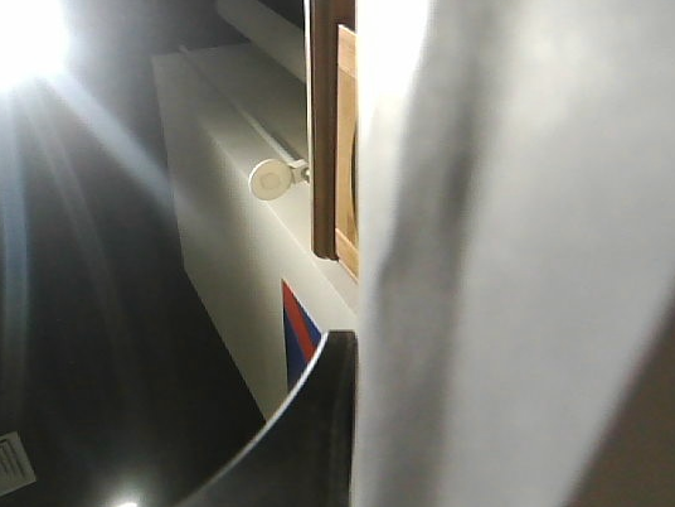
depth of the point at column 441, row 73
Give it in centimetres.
7.5 centimetres
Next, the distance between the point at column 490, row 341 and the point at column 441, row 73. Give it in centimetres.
3.3 centimetres
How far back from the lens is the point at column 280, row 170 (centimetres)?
157.3 centimetres
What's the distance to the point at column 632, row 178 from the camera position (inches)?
2.2 inches
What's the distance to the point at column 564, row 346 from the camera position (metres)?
0.064 metres
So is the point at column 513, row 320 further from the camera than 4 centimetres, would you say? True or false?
true
